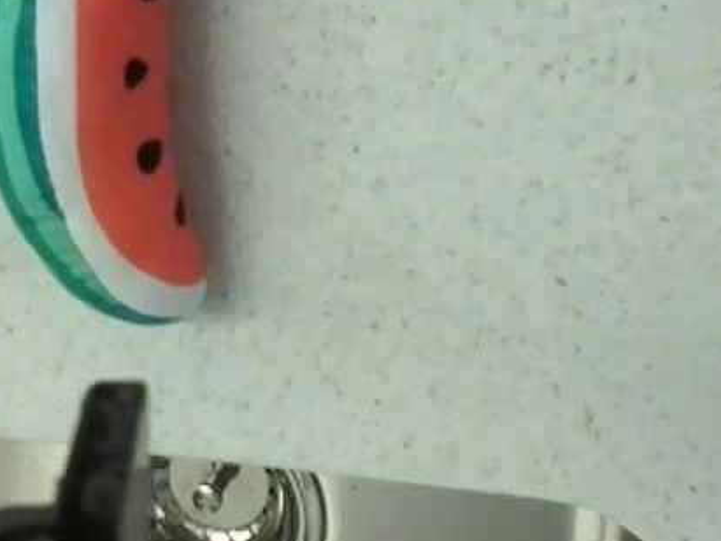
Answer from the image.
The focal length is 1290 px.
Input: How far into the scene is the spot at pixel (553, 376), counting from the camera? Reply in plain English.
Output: The estimated depth of the spot at pixel (553, 376) from the camera is 36.2 cm.
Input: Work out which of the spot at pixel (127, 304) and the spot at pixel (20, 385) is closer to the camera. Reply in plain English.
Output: In the depth comparison of the spot at pixel (127, 304) and the spot at pixel (20, 385), the closer one is the spot at pixel (127, 304).
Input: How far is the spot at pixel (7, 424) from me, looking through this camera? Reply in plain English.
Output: The estimated depth of the spot at pixel (7, 424) from the camera is 39.5 cm.
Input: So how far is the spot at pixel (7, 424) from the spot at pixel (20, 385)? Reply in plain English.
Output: A straight line from the spot at pixel (7, 424) to the spot at pixel (20, 385) would be 1.4 cm long.
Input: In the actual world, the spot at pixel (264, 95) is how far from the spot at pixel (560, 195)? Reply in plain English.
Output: Measured in 3D, the distance from the spot at pixel (264, 95) to the spot at pixel (560, 195) is 8.4 cm.
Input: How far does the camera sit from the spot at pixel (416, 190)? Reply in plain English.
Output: From the lens, the spot at pixel (416, 190) is about 35.2 cm away.
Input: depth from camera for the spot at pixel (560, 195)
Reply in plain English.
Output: Along the camera's viewing axis, the spot at pixel (560, 195) is 34.7 cm out.
